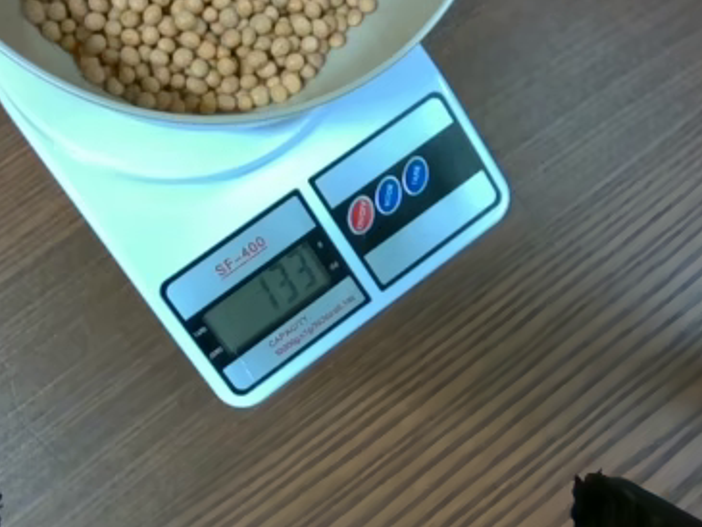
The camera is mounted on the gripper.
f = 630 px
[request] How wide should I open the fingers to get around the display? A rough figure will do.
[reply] About 20 mm
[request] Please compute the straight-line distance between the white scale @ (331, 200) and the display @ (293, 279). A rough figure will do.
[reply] About 35 mm
